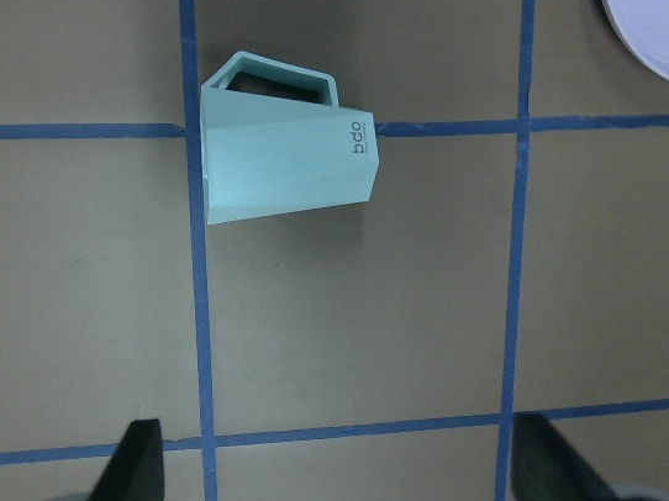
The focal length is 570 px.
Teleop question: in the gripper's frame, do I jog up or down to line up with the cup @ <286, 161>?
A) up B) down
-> A) up
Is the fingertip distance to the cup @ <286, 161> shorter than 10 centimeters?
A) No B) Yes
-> A) No
